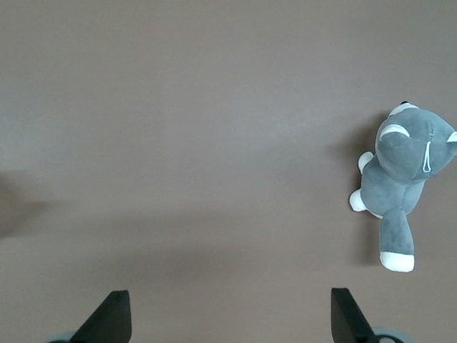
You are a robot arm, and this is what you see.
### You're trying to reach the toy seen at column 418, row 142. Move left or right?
Right

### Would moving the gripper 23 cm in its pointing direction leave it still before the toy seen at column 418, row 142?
Yes

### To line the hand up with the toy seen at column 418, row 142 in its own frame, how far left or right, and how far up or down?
Right by 25.5 cm / up by 6.1 cm

